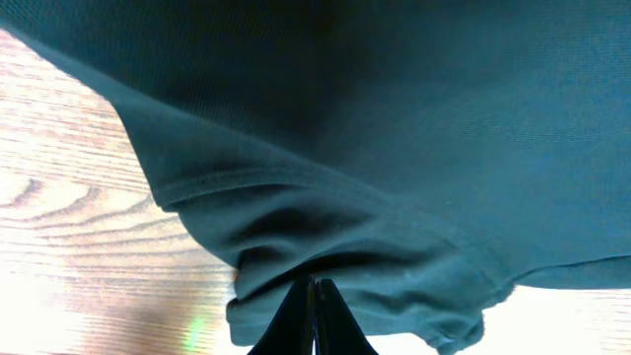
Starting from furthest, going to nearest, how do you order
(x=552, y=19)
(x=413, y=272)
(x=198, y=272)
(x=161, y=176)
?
(x=198, y=272), (x=413, y=272), (x=161, y=176), (x=552, y=19)

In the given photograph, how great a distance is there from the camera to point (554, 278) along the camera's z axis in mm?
185

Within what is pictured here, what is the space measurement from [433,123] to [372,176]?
0.036m

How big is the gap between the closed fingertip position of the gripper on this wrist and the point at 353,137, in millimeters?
72

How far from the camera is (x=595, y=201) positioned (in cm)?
15.4

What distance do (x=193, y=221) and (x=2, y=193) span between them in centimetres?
11.0

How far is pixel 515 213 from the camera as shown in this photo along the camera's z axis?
0.530 feet

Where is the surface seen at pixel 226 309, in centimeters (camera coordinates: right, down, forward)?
(-6.1, 8.7, 21.3)

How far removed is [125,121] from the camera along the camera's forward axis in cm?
14.8

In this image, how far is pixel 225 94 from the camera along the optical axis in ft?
0.439

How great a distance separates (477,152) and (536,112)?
0.027 metres

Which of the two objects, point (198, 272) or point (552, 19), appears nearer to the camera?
point (552, 19)

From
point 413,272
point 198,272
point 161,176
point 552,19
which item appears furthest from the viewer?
point 198,272

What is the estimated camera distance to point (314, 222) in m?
0.168

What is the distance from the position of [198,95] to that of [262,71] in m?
0.029

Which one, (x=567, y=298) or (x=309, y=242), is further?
(x=567, y=298)

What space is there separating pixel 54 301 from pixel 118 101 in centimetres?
18.2

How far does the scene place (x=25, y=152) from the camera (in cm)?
16.0

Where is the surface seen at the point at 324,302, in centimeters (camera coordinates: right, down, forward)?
(0.2, 2.9, 7.4)

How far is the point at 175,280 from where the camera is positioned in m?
0.208

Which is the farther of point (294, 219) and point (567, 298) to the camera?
point (567, 298)

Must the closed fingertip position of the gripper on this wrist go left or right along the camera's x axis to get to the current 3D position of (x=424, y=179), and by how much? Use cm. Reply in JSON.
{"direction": "right", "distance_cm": 5.2}

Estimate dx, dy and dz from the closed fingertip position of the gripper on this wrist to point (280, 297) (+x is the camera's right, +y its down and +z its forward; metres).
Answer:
(-0.021, 0.038, 0.097)

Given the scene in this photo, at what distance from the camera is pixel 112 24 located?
0.399 ft

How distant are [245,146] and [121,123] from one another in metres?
0.060

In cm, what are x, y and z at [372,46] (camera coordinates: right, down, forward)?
(2.1, -5.0, 12.1)

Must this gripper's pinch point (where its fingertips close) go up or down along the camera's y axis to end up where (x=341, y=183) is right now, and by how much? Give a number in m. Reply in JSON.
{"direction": "up", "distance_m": 0.031}
